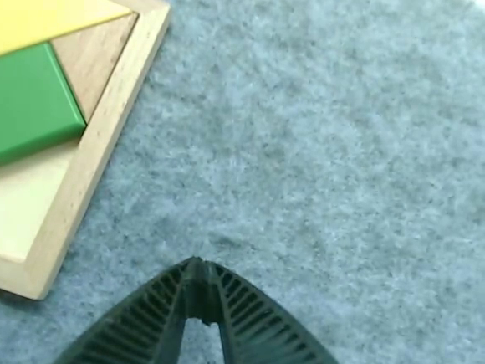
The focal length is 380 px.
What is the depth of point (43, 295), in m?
0.126
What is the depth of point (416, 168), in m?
0.161
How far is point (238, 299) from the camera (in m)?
0.105
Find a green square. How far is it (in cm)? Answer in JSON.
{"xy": [21, 105], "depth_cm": 13.2}
